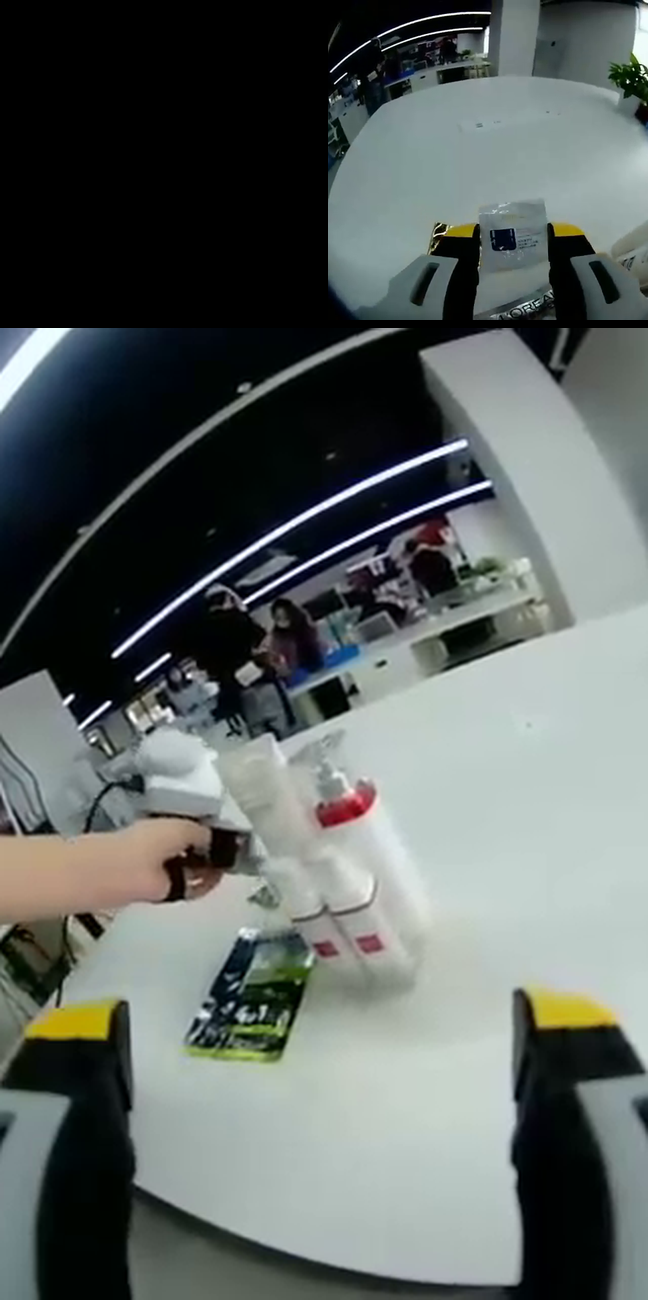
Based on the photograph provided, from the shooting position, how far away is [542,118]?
33.2 cm

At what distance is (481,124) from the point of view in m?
0.313

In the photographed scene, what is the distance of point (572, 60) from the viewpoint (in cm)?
168.9

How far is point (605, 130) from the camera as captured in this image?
30.2 centimetres

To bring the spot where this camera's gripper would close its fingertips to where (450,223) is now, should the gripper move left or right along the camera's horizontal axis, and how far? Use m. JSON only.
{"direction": "left", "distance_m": 0.063}

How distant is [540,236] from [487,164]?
0.475 ft

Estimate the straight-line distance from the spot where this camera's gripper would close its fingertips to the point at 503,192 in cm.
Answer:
6.2

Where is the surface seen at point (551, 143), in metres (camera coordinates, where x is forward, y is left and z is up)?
(0.254, -0.123, 0.033)

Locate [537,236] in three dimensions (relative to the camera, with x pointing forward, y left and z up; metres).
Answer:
(0.094, -0.037, -0.060)

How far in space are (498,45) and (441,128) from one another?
2330 mm

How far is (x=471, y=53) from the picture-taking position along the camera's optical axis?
145.42 inches

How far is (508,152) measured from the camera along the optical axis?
0.240 meters

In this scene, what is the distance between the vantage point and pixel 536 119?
1.070 ft

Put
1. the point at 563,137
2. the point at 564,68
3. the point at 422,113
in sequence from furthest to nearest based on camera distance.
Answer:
the point at 564,68
the point at 422,113
the point at 563,137

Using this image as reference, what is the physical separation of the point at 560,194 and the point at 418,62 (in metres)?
3.846

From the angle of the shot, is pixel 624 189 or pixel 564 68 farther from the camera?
pixel 564 68

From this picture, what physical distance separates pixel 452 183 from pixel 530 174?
0.116m

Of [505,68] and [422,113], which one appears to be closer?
[422,113]

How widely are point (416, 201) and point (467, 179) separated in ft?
0.274

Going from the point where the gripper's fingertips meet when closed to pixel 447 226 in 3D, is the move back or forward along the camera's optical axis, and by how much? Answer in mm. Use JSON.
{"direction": "forward", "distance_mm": 30}

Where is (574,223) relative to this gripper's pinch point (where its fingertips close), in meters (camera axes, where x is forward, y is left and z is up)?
(0.017, -0.089, -0.026)

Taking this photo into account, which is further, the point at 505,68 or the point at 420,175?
the point at 505,68

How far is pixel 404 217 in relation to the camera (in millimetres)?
158

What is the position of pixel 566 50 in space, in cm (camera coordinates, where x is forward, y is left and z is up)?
(168.0, -130.8, 203.1)

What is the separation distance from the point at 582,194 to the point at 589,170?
0.196 feet

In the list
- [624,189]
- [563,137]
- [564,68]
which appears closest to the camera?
[624,189]

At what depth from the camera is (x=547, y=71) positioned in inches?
90.69
